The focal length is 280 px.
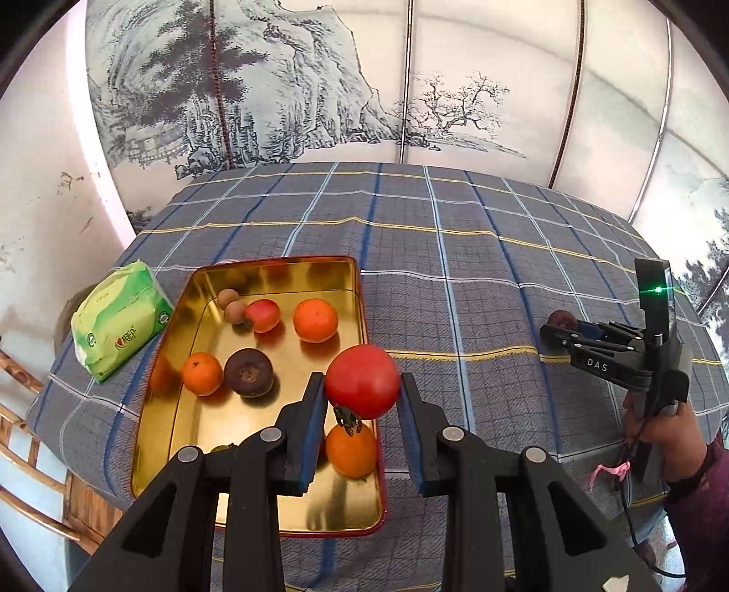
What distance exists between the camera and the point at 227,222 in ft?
1.356

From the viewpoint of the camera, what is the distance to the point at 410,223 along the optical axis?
0.409 meters

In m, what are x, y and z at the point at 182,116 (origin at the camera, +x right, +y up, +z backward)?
(-0.508, 0.543, -0.525)

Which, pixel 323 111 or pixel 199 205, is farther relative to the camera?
pixel 323 111

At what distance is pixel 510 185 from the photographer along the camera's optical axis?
572mm

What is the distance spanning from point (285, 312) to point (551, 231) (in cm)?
48.5

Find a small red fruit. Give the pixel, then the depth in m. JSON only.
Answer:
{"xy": [263, 314], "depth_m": 0.249}

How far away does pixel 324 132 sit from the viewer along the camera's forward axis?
64.1 centimetres

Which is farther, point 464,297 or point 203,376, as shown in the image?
point 464,297

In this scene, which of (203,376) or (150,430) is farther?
(203,376)

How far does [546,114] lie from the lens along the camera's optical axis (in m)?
0.525

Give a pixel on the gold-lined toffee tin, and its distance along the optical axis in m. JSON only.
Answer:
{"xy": [274, 273], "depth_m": 0.278}

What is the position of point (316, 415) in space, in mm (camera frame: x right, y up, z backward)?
(-16, -37, -91)

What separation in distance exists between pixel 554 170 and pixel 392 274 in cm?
76.0

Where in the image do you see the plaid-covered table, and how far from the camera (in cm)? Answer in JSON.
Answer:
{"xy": [456, 255], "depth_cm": 35.8}

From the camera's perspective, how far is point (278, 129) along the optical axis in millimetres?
619

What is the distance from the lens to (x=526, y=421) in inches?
8.02

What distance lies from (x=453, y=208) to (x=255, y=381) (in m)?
0.415

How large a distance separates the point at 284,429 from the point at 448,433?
1.99 inches

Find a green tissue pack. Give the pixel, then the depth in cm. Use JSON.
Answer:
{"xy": [121, 319], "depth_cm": 21.3}

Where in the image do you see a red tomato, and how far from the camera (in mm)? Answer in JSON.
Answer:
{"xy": [362, 380], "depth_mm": 101}

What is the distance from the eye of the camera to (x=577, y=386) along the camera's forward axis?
0.224m

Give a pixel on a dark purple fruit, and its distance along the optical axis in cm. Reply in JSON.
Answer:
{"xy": [248, 371], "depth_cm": 20.9}
